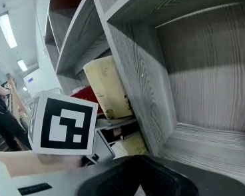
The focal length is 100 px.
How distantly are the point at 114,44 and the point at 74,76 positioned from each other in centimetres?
61.0

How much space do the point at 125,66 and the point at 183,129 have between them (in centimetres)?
22.2

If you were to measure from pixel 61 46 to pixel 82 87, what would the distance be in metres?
0.298

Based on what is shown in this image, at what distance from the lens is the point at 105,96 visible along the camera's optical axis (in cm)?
17.4

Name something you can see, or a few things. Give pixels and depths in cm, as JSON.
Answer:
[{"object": "cream book", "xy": [108, 88], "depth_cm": 17.0}]

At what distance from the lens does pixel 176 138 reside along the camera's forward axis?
0.215m

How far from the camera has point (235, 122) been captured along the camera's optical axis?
0.447ft

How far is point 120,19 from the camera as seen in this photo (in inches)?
5.01

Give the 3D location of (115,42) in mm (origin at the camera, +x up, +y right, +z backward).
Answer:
(78, -12, -134)

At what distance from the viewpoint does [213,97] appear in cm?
16.6

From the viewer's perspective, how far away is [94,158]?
119 millimetres

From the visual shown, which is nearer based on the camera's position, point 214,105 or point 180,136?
point 214,105

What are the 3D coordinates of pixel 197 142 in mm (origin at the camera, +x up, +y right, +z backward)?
(-101, 166, -174)

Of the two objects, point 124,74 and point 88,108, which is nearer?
point 88,108

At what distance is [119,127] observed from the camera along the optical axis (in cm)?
15.4

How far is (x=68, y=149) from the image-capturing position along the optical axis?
0.330ft

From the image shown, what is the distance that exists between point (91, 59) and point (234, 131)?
551 mm

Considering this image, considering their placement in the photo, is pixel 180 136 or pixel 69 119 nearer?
pixel 69 119
